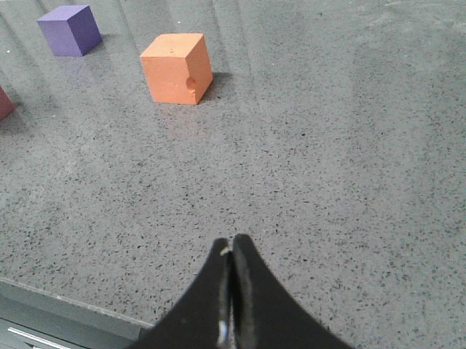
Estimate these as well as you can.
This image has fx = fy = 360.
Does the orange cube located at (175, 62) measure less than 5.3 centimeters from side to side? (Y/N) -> N.
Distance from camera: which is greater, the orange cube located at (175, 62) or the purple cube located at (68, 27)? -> The purple cube.
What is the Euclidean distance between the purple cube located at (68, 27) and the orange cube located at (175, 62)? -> 27 centimeters.
